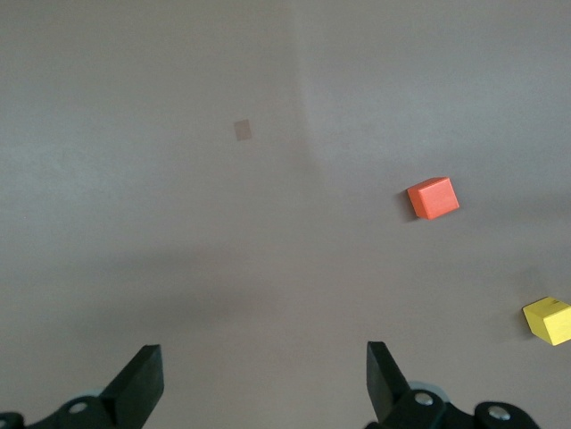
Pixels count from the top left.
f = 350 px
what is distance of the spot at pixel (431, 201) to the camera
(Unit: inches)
I'd say 19.9 in.
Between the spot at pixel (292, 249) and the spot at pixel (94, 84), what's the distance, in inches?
They're about 15.6 in apart.
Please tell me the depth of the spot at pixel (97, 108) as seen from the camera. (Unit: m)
Maybe 0.527 m.
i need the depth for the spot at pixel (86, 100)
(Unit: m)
Looks like 0.525 m.
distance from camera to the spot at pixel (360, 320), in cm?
56.7 cm, roughly.
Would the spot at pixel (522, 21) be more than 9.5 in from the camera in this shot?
yep
